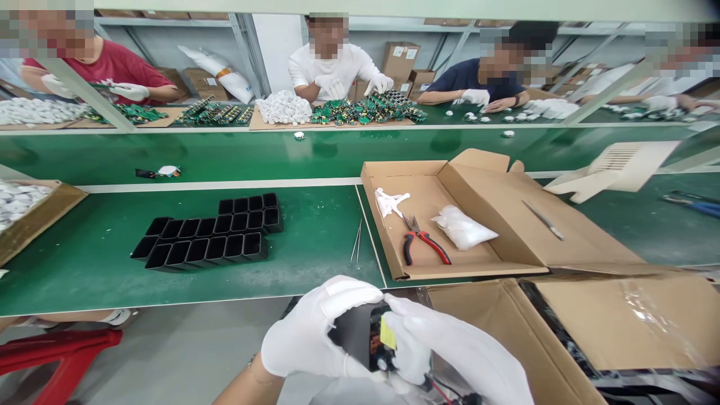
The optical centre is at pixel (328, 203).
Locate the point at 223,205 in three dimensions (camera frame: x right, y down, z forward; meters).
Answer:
(-0.239, 0.005, 0.407)

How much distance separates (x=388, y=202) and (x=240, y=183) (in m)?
0.437

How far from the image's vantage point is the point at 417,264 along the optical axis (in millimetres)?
369

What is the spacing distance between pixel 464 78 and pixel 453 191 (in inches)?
40.52

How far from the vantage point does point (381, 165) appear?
585mm

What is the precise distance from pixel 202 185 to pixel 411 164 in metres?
0.658

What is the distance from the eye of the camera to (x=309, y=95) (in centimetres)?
86.7

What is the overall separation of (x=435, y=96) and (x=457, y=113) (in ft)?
0.650

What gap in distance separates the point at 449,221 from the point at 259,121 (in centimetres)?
90.6

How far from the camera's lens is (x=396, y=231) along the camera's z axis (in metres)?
0.422

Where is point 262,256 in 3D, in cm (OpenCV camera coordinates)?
(-13.9, 14.4, 37.1)

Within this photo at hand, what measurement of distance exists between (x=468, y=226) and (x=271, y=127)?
0.839 meters

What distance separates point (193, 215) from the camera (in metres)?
0.389

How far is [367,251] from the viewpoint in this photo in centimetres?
38.9

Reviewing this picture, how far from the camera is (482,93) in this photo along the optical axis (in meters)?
0.882

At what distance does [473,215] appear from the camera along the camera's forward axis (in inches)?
17.80

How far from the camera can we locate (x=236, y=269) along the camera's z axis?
1.190 ft

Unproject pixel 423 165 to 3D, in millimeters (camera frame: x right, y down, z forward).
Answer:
(316, -168, 597)
